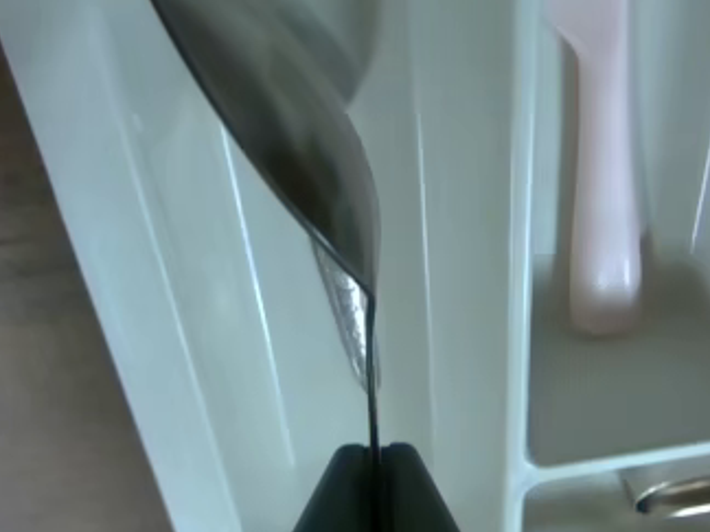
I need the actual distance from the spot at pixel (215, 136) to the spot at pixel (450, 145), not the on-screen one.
6.0 cm

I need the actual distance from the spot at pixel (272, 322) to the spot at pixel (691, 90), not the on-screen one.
13.7 cm

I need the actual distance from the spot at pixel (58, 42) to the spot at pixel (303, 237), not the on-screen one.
9.2 cm

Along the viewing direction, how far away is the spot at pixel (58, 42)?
12.6 cm

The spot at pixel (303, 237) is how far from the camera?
20.4 cm

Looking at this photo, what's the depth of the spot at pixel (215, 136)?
18.3 cm

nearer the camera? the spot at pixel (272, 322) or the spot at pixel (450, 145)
the spot at pixel (450, 145)

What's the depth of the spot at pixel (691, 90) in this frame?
18.6 cm

